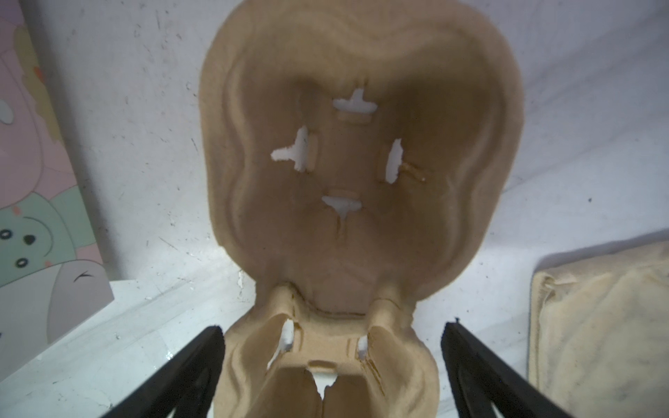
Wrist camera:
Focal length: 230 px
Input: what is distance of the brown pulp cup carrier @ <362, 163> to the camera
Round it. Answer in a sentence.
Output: The brown pulp cup carrier @ <362, 163> has a depth from the camera of 0.13 m.
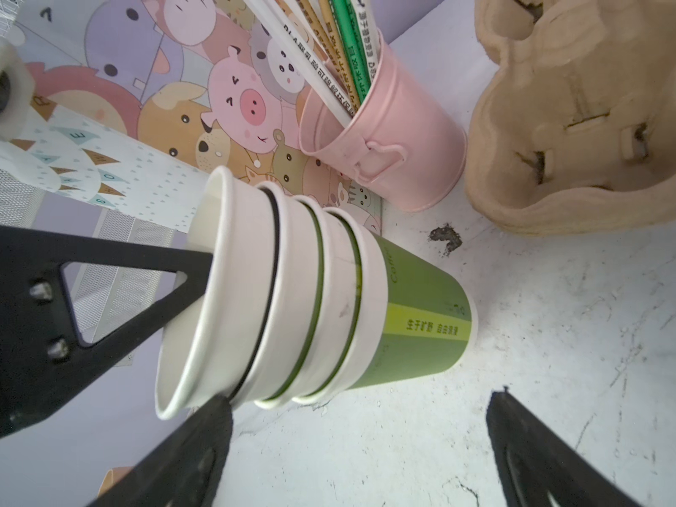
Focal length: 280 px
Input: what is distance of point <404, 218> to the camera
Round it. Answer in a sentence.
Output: Point <404, 218> has a depth from the camera of 0.28 m.
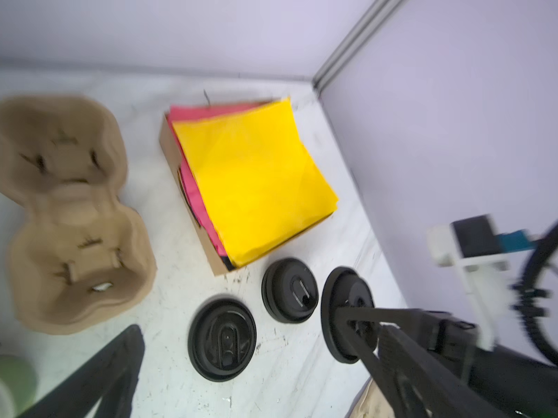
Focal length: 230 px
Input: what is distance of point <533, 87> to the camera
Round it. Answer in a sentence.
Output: Point <533, 87> has a depth from the camera of 0.36 m.
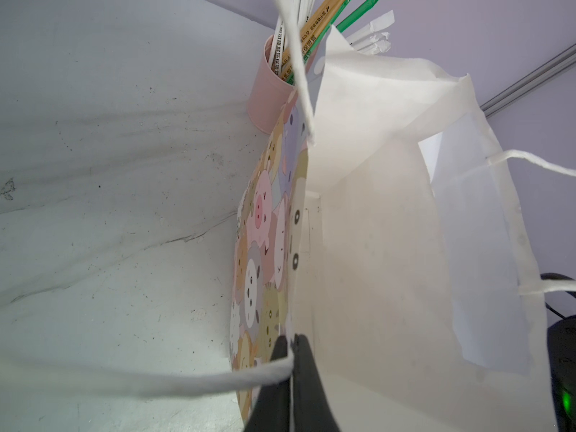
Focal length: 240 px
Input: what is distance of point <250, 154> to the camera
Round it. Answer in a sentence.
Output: Point <250, 154> has a depth from the camera of 0.42 m.
